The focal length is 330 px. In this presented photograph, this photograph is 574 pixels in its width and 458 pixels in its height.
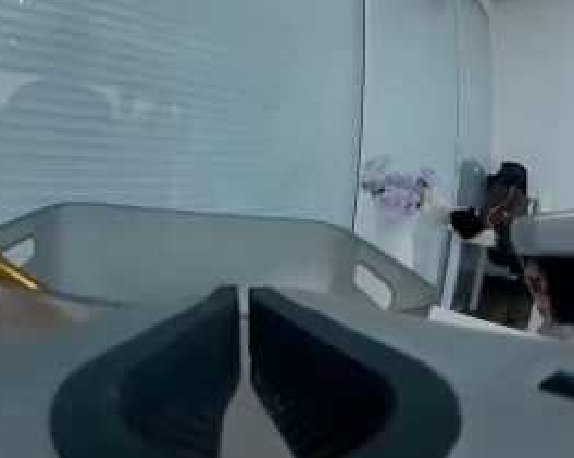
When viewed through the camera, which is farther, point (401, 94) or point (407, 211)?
point (401, 94)

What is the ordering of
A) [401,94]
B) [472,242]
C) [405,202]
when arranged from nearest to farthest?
[405,202], [401,94], [472,242]

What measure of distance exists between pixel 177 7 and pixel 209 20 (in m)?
0.077

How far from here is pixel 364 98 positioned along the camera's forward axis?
0.983m

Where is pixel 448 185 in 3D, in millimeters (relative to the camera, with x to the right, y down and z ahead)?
(911, -207, 1791)

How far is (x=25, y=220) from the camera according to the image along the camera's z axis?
0.280 metres

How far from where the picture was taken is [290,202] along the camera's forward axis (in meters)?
0.848

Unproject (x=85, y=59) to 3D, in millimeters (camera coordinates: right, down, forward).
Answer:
(-323, -257, 415)

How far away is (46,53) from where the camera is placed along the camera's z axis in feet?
1.213

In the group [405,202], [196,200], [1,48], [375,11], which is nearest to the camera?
[1,48]

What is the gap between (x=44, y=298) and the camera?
15.6 centimetres

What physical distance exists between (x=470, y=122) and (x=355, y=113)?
1.476 m

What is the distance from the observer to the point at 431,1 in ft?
4.294

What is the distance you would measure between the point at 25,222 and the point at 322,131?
2.457 ft

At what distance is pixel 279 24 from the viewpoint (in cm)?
67.7

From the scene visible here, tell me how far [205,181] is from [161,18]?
0.333 m

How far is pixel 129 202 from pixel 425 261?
5.026ft

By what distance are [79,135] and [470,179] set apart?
2336 mm

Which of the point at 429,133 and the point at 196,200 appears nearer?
the point at 196,200

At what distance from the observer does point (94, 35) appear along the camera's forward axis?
0.411 meters

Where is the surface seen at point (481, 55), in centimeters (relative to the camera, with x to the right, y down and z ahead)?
(154.9, -122.5, 213.3)

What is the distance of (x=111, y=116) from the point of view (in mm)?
478

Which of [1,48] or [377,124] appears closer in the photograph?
[1,48]
